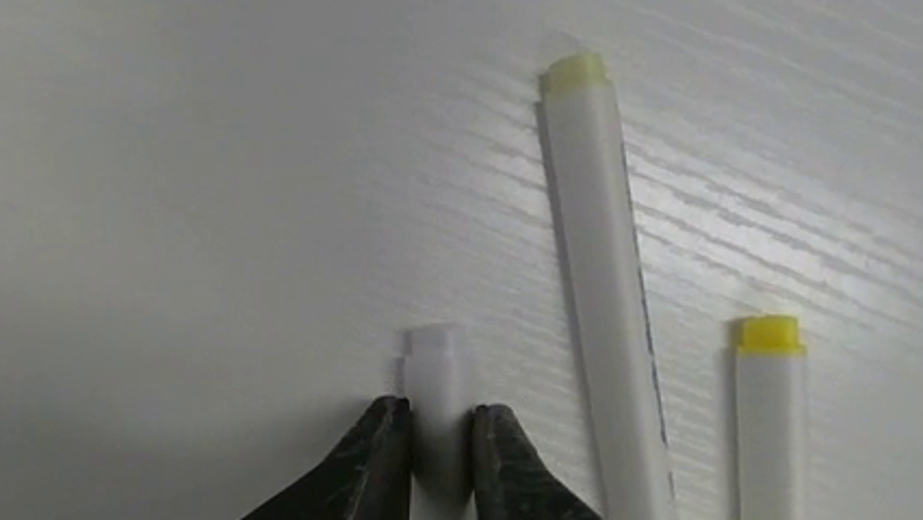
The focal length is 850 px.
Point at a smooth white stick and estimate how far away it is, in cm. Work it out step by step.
Pixel: (770, 358)
Edge pixels: (737, 439), (807, 439)
Apparent span = 807 − 737 = 70 px
Real span ≈ 1.4 cm
Distance = focal length × real span ÷ apparent span = 850 × 1.4 ÷ 70 = 17.0 cm
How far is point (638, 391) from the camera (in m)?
0.16
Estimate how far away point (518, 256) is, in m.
0.16
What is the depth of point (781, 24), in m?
0.17
